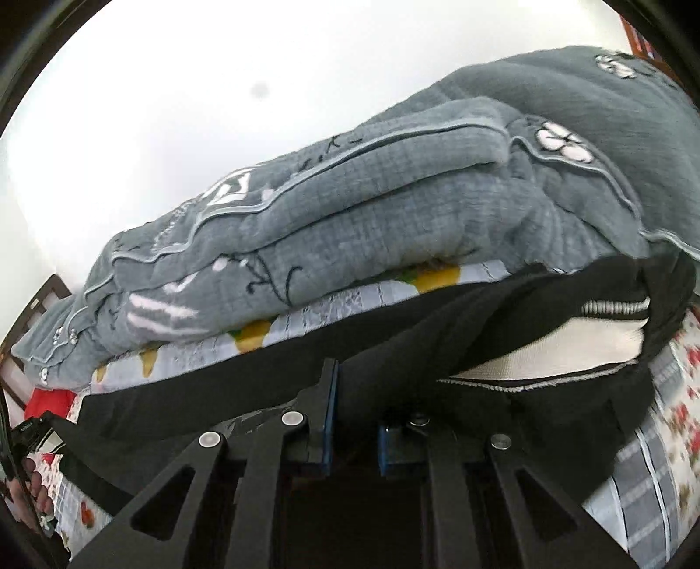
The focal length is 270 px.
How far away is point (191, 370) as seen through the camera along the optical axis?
336 mm

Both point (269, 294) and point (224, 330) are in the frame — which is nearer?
point (269, 294)

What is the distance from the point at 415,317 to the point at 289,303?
5.88 inches

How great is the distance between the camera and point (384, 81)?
1.226 feet

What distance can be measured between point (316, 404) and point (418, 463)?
1.51 inches

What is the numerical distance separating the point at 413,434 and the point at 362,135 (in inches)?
11.00

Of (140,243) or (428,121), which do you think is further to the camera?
(140,243)

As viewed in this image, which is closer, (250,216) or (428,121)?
(428,121)

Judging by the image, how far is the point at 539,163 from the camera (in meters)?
0.219

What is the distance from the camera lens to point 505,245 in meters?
0.243

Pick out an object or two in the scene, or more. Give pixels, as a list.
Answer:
- pants (394,350)

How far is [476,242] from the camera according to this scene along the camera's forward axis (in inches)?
9.59

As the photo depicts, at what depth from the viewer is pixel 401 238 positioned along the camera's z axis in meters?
0.244

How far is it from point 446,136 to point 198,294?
315mm

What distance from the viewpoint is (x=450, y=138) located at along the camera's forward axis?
0.641 ft

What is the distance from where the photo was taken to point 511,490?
4.2cm

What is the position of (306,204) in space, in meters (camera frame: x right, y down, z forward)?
(-0.046, -0.088, 0.240)

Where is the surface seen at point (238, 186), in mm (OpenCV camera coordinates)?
(-155, -148, 315)
